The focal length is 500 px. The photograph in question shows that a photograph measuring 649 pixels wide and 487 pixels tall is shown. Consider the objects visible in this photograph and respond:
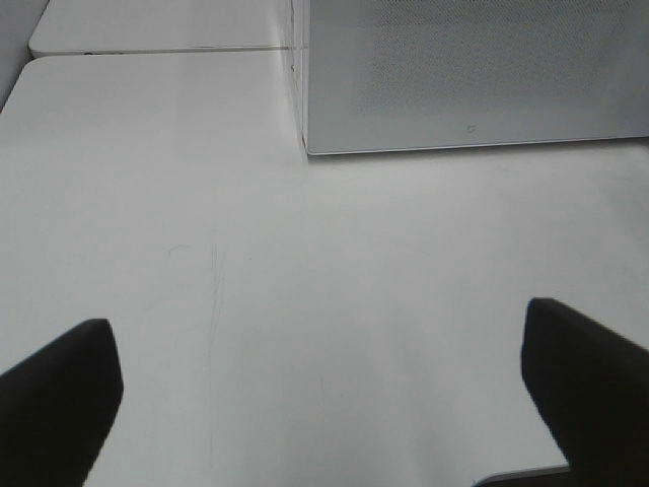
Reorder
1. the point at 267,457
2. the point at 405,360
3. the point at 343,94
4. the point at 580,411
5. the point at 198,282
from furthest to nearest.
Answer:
the point at 343,94
the point at 198,282
the point at 405,360
the point at 267,457
the point at 580,411

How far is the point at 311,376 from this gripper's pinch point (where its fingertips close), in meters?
0.282

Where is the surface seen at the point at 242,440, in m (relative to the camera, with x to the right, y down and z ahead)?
(-0.056, 0.155, 0.355)

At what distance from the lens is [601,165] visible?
0.564 meters

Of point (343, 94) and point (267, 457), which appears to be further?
point (343, 94)

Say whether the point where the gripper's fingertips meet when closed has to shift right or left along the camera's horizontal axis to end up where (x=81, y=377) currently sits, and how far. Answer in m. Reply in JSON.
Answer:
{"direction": "left", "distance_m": 0.049}

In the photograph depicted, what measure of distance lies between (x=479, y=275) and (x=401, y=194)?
0.390 feet

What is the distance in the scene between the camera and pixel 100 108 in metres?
0.607

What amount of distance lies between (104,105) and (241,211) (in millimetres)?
251

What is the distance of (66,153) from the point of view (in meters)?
0.551

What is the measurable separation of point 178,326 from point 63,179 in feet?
0.749

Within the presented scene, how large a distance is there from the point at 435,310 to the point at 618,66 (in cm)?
31.3

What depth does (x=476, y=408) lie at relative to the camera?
1.237 feet

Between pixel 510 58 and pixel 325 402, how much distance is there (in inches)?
14.03

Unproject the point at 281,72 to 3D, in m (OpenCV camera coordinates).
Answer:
(-0.055, -0.199, 0.672)

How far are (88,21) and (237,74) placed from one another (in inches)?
10.20

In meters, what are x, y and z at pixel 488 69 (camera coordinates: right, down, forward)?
(0.160, -0.147, 0.488)

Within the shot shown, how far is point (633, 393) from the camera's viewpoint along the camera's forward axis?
0.083 metres

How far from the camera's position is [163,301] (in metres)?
0.430

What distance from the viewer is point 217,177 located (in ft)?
1.753

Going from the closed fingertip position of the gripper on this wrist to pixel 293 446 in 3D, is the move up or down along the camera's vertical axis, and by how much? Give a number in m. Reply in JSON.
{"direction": "down", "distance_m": 0.126}

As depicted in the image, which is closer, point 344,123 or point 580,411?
point 580,411

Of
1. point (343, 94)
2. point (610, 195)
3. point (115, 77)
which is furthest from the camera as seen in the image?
point (115, 77)

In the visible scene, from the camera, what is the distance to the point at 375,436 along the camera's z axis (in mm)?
360

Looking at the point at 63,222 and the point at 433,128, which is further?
the point at 433,128

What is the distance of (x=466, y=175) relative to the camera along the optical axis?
0.548 m

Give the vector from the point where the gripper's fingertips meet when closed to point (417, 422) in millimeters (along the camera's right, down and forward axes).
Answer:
(69, 115, 247)
